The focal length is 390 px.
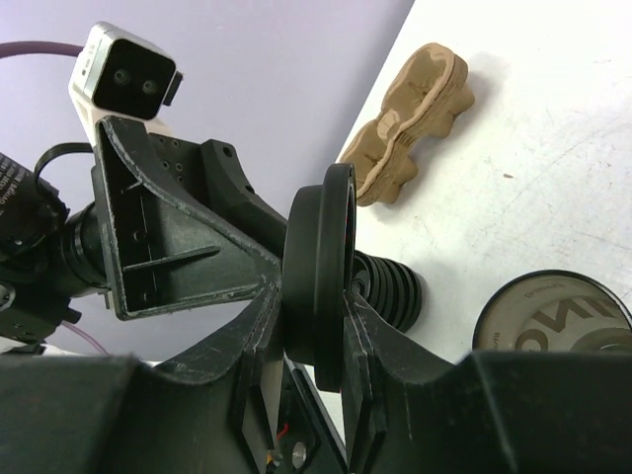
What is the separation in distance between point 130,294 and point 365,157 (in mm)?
426

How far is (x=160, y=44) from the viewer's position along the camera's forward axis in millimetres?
616

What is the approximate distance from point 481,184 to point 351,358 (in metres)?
0.365

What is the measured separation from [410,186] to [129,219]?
0.401 m

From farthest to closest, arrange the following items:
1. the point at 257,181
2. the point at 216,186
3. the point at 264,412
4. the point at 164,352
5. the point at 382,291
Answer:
1. the point at 164,352
2. the point at 257,181
3. the point at 382,291
4. the point at 216,186
5. the point at 264,412

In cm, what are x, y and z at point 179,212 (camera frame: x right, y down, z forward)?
(-6.4, -1.1, 18.3)

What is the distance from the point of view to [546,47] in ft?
1.321

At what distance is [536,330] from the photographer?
0.257m

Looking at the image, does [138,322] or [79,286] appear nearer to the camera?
[79,286]

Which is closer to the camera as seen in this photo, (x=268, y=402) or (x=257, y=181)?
(x=268, y=402)

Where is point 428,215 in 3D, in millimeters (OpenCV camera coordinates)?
(137, -24, 467)

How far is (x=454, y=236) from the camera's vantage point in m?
0.418

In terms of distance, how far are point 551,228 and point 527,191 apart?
0.049 metres

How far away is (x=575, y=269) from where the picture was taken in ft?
0.976

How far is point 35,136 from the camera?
591 millimetres

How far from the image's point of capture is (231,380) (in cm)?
6.3

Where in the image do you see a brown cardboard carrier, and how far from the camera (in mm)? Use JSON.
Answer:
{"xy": [410, 123], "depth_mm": 450}

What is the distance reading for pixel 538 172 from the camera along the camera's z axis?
1.173 feet

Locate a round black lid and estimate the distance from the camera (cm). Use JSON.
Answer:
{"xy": [320, 257], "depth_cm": 11.8}
